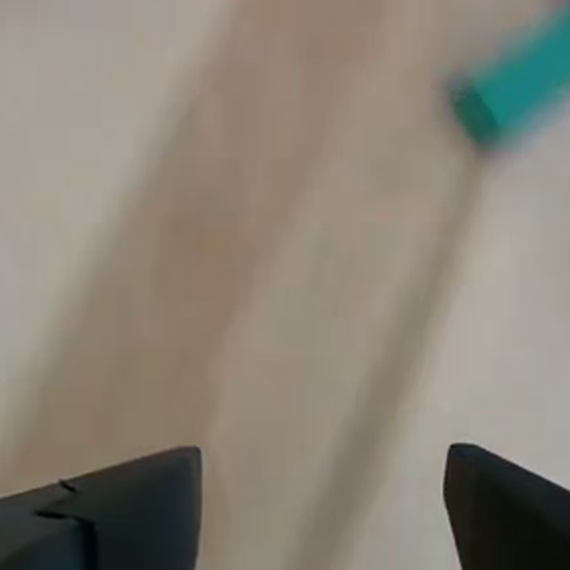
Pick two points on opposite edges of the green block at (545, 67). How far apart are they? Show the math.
Actual span ≈ 2.6 cm
Opposite edges: (524, 36), (566, 97)
Span in the image = √((566 − 524)² + (97 − 36)²) = 74 px
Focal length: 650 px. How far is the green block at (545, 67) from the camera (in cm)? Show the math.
Distance from the camera = focal length × actual span / span in the image = 650 × 2.6 / 74 = 22.8 cm
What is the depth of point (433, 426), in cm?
21.5
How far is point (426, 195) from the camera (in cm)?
21.7
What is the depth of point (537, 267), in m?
0.23
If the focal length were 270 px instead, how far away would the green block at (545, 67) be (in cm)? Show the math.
Distance from the camera = focal length × actual span / span in the image = 270 × 2.6 / 74 = 9.5 cm
